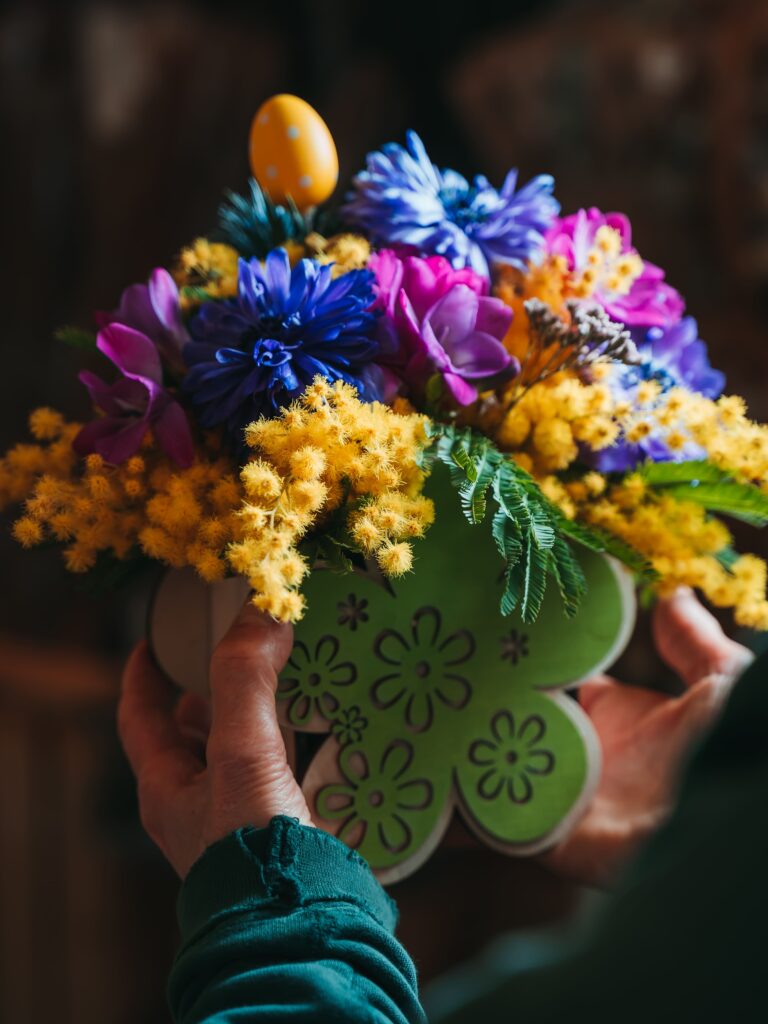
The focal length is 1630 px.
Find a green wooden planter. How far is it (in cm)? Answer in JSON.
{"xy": [428, 692], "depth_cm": 63.3}
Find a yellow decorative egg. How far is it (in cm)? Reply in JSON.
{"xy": [293, 152], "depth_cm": 65.1}
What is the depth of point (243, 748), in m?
0.564
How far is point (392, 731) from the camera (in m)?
0.629
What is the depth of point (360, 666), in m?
0.624
